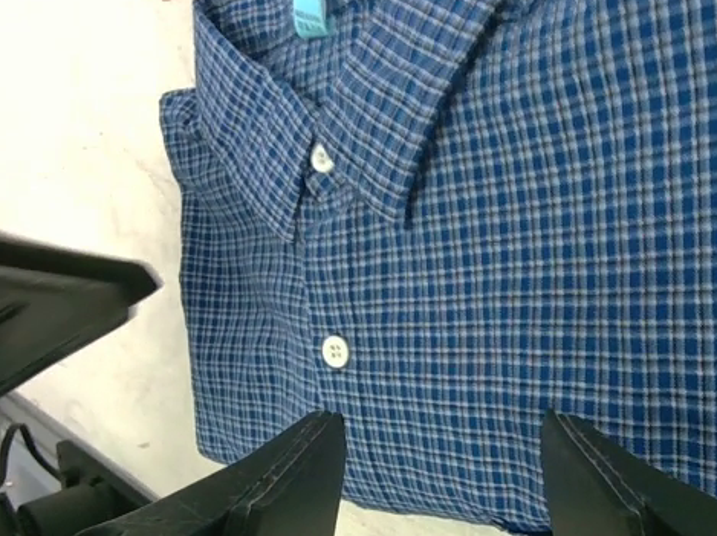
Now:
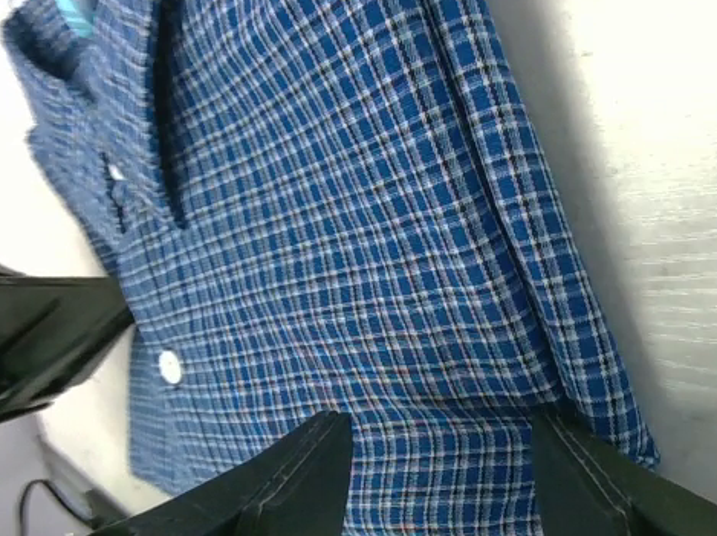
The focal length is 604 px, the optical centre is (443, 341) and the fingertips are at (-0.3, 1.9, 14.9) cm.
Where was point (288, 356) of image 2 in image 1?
[484, 360]
